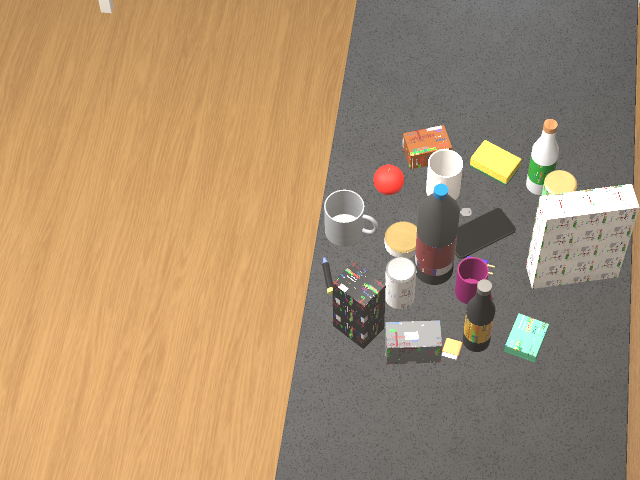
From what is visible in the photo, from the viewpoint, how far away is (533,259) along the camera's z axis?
3.06m

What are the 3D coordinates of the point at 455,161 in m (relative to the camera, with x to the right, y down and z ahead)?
(0.313, -0.181, 3.214)

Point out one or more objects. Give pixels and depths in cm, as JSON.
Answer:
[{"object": "mug", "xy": [346, 218], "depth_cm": 322.3}, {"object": "can", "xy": [400, 282], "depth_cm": 299.2}]

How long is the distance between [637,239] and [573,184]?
80.3cm

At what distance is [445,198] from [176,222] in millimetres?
1507

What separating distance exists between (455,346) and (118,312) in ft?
4.46

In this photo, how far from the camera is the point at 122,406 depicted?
3.90 m

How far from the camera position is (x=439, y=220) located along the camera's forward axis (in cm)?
292.1

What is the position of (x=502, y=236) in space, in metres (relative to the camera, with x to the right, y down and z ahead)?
(0.417, -0.008, 3.183)

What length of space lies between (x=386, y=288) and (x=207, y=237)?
1250 millimetres

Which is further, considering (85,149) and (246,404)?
(85,149)

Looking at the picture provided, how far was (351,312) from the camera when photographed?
2951 millimetres

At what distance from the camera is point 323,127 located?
4.42 meters

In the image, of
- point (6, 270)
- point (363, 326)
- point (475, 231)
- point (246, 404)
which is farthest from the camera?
point (6, 270)

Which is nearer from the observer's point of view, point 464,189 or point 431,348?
point 431,348

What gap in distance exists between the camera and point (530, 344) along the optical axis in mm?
3006

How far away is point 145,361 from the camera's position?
397.4 centimetres

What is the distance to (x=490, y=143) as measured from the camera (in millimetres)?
3293
